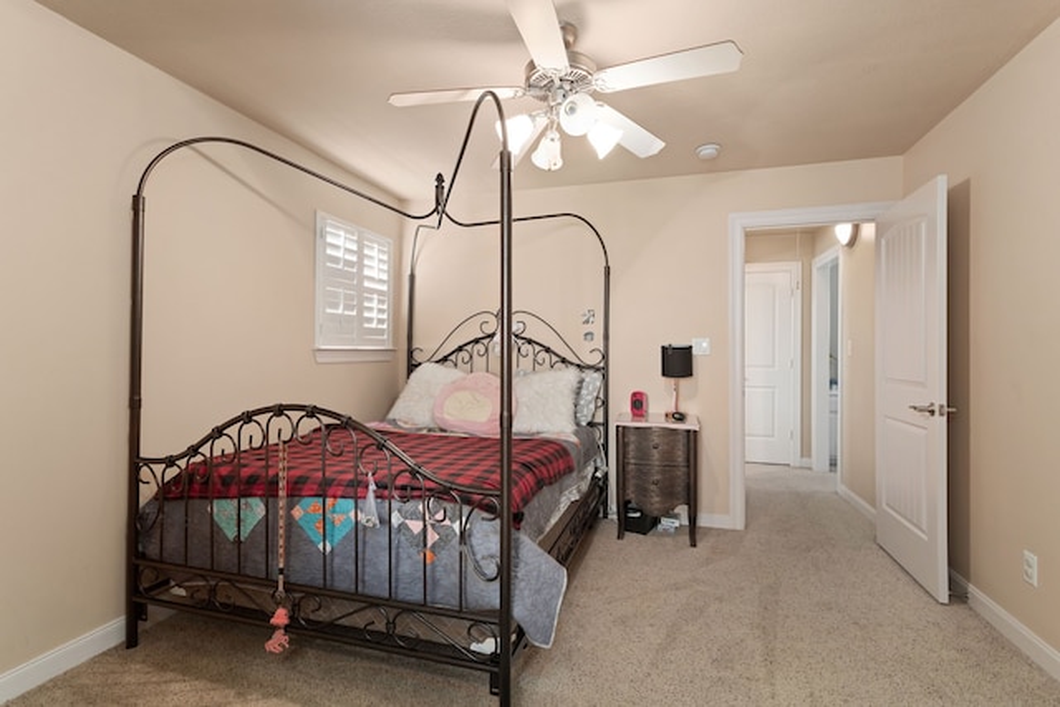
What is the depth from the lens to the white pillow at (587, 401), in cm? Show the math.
Opposite edges: (594, 370), (581, 426)
Real size across the view ≈ 37.4 cm
Apparent size = √((594 - 581)² + (426 - 370)²) = 57 px
Focal length ≈ 550 px
Distance from the camera = focal length × real size / apparent size = 550 × 37.4 / 57 = 360.9 cm
